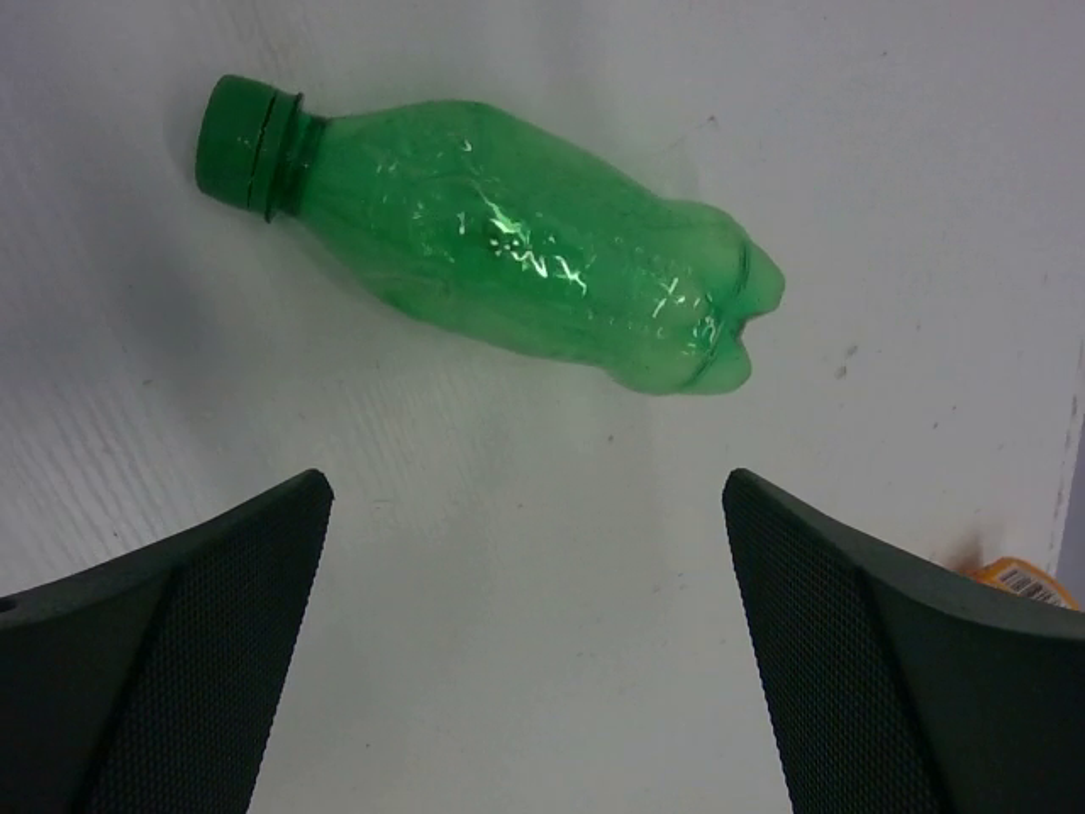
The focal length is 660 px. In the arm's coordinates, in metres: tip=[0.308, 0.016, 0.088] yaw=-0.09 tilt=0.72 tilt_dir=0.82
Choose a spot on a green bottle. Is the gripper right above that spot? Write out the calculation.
Green bottle: pixel (511, 246)
Going straight down, the gripper lands at: (405, 421)
Error right in the picture ≈ 0.015 m
Error up in the picture ≈ 0.058 m
Picture right, in the arm's axes = (cos(yaw), sin(yaw)) = (cos(-0.09), sin(-0.09)) = (0.996, -0.090)
Picture up, in the arm's axes = (-sin(yaw), cos(yaw)) = (0.090, 0.996)
Move = error right × picture right + error up × picture up = 0.015 × (0.996, -0.090) + 0.058 × (0.090, 0.996) = (0.020, 0.056) m
Target = tip + move = (0.308, 0.016) + (0.020, 0.056) = (0.328, 0.072) m
Length of the move = √(0.020² + 0.056²) = 0.059 m
Lined up (within 0.02 m)? 0.059 ≥ 0.02, so no
